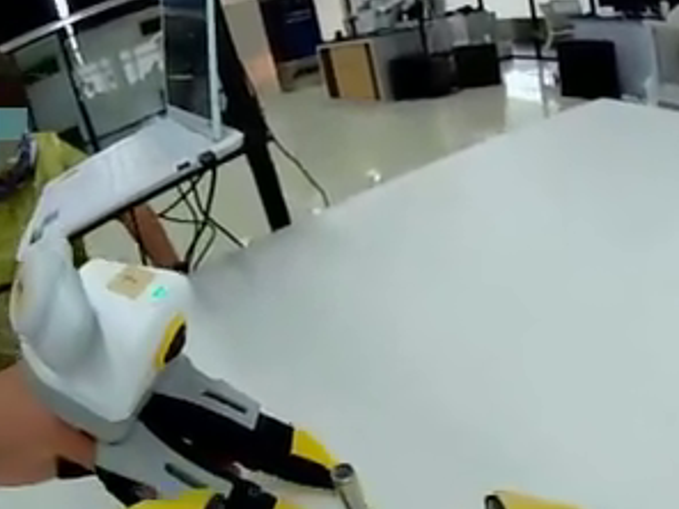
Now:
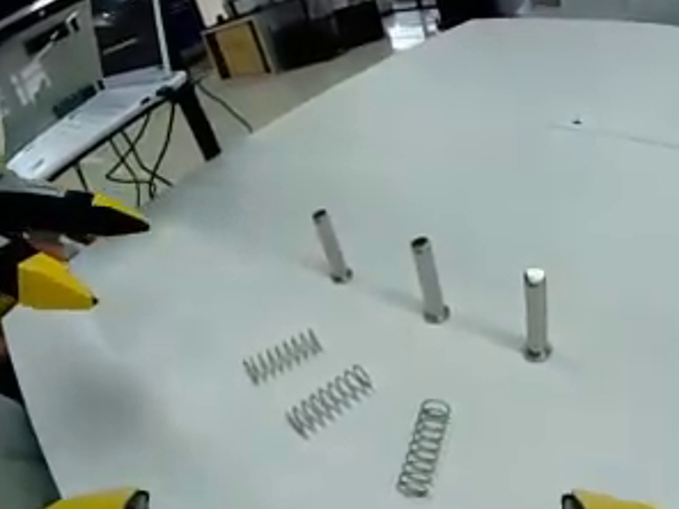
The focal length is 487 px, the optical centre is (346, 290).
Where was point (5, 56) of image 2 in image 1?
[119, 31]
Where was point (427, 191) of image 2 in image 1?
[516, 399]
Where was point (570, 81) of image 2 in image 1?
out of view
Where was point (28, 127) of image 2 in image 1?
[128, 108]
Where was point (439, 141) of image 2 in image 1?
[547, 300]
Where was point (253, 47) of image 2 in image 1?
[366, 70]
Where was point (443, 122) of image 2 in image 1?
[558, 265]
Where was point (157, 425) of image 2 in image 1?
out of view
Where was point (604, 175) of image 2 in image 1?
out of view
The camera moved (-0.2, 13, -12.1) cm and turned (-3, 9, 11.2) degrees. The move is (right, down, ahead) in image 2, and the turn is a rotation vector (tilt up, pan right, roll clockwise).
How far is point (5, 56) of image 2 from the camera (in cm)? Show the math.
In image 1: (119, 31)
Lens distortion: too large to triangulate
Depth by eye ≈ 421.6 cm
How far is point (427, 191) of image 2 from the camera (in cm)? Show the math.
In image 1: (516, 399)
Lens distortion: too large to triangulate
Depth by eye ≈ 44.3 cm
